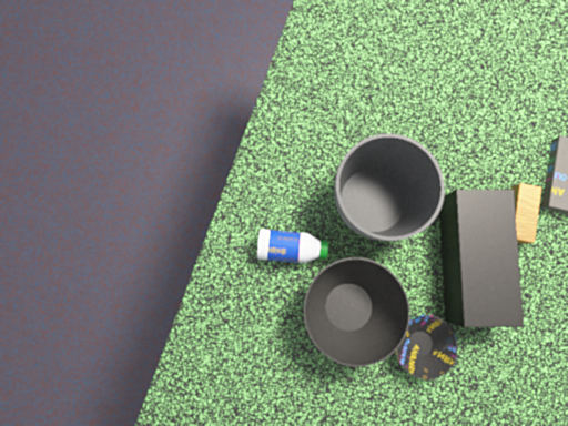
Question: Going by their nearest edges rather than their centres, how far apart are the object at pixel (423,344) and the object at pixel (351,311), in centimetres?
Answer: 1.4 cm

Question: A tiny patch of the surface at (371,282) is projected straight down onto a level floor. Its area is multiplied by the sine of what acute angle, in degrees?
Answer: 37°

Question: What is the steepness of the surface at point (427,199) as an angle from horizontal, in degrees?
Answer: 83°

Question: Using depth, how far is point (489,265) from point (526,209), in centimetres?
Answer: 13.8 cm

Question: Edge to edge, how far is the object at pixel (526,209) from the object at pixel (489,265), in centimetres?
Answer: 1.9 cm

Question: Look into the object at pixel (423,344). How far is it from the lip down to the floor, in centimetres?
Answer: 3.1 cm

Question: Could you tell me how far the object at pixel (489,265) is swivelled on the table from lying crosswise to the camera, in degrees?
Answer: 90°

